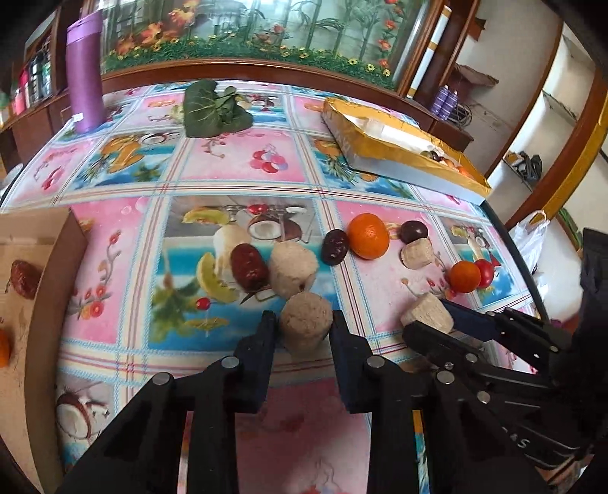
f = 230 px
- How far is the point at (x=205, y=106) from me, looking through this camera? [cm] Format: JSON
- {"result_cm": 22.4}
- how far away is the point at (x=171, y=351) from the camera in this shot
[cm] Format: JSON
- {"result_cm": 10.8}
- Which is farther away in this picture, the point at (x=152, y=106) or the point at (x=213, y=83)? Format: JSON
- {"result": "point at (x=152, y=106)"}
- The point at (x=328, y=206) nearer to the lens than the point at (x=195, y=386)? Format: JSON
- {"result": false}
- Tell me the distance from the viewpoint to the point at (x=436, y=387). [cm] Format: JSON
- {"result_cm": 5.9}
